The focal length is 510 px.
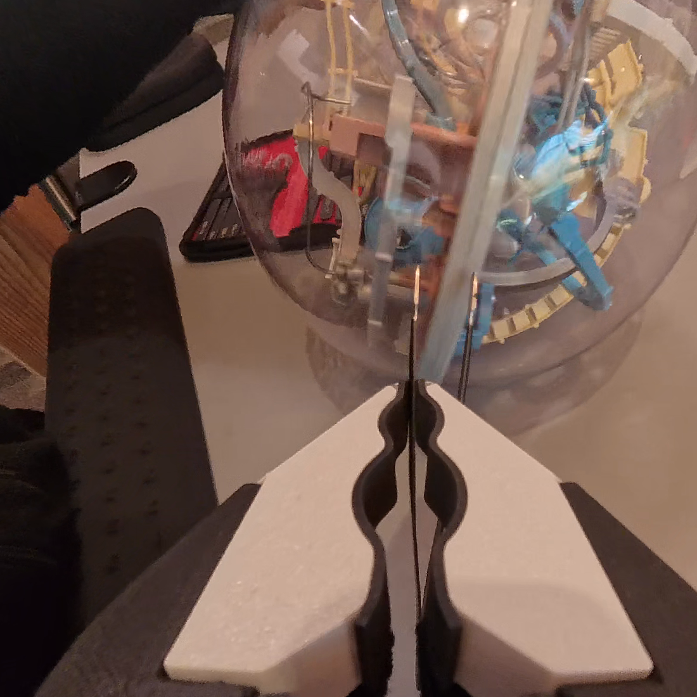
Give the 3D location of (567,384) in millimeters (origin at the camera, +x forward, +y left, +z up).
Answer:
(258, -117, -21)

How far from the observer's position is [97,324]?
0.407 m

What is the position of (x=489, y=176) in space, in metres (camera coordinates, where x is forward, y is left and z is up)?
(0.133, -0.036, 0.041)

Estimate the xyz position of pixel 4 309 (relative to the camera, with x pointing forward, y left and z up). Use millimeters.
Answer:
(827, 486, 40)

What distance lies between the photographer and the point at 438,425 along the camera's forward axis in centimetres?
11.1

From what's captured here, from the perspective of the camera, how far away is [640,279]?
174mm

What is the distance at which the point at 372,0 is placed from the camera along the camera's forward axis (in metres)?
0.155

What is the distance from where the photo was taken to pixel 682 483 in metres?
0.203

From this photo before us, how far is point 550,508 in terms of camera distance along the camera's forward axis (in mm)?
82

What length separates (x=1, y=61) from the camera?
0.332 m

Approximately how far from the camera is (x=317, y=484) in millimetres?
92

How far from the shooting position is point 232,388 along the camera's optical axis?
13.56 inches

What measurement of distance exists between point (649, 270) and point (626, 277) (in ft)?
0.040
